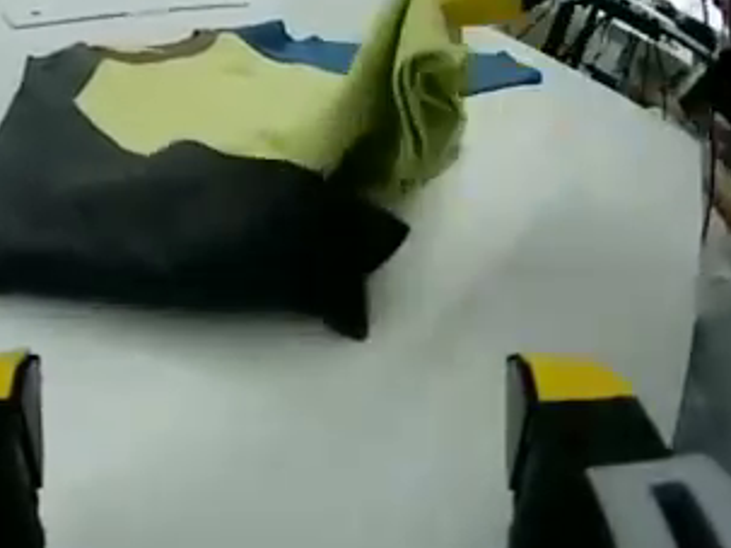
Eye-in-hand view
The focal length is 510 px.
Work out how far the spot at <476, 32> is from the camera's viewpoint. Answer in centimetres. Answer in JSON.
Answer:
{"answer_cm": 74.4}
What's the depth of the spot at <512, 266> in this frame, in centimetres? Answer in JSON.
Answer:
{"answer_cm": 29.4}
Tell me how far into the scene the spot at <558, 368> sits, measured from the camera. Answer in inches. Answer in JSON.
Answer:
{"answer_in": 4.5}
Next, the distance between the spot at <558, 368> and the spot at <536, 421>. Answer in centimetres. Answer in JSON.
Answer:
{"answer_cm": 2.0}
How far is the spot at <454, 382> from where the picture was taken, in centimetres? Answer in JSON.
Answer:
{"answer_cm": 22.0}
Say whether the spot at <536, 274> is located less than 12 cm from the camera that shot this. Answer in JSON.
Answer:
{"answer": false}
